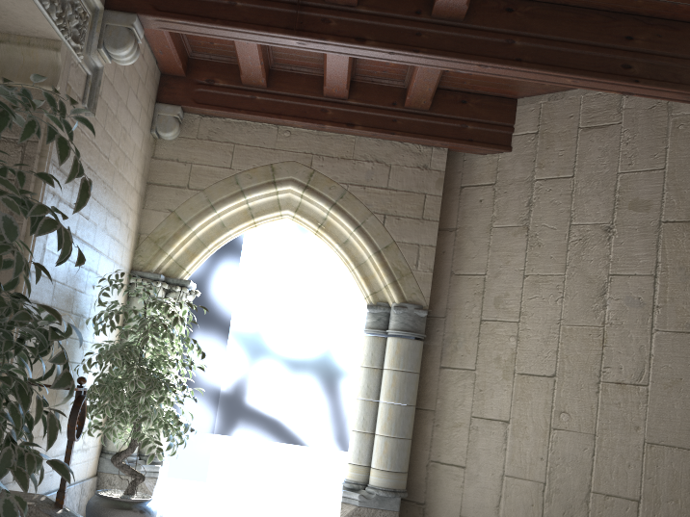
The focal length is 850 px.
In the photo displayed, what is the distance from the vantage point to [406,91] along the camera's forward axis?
6143 mm

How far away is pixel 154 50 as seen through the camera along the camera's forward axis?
572 cm

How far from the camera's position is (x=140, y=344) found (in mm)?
5061

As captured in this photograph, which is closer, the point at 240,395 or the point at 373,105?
the point at 373,105

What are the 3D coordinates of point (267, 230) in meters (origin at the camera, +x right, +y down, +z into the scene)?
(-0.73, -0.26, 8.02)

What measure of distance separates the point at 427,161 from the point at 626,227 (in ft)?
5.04

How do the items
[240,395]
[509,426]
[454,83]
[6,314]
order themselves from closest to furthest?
[6,314] < [509,426] < [454,83] < [240,395]

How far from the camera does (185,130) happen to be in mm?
6223

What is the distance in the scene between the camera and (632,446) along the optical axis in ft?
16.6

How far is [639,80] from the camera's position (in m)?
4.67

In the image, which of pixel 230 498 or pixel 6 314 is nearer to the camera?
pixel 6 314

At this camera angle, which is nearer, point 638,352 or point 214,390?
point 638,352

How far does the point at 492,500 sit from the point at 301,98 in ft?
10.1

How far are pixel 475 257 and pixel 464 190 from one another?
542 millimetres

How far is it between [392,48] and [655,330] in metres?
2.30

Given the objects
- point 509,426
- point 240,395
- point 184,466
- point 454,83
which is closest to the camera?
point 509,426

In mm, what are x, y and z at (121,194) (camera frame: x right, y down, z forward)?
(-1438, -409, 5516)

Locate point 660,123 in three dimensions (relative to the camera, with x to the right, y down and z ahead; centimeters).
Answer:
(199, -85, 540)

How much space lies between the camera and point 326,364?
7843 mm

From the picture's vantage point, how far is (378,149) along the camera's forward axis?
6.25 metres

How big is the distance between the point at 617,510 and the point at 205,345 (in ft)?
13.4

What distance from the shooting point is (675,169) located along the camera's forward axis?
5268 millimetres

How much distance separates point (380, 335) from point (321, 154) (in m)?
1.40
